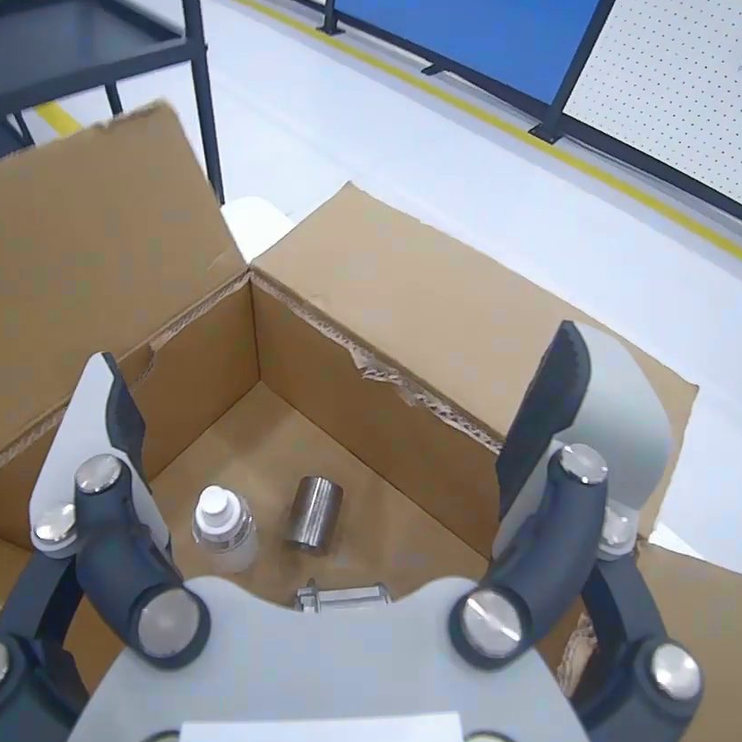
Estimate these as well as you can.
Width of the short metal cylinder @ <317, 514> please. Report lengths in cm. -> 3.7 cm
i need the depth for the short metal cylinder @ <317, 514>
Report lengths in cm. -> 33.2 cm
